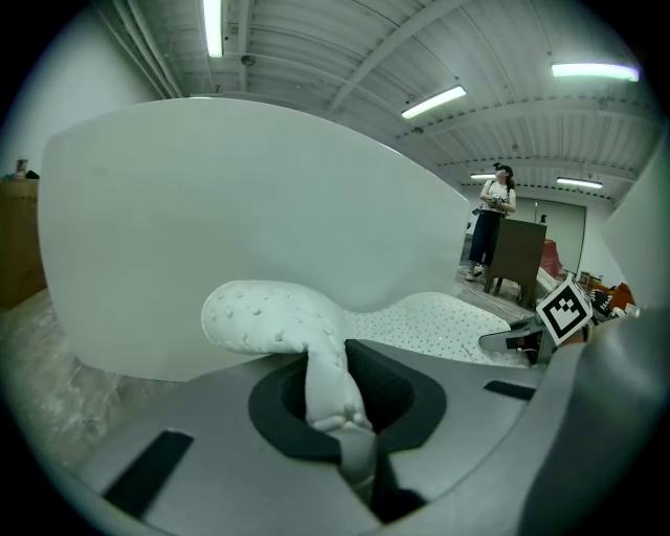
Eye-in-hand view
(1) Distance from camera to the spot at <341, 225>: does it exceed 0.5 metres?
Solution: No.
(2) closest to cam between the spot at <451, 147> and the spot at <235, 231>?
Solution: spot at <235, 231>
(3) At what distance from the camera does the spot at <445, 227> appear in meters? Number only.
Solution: 0.478
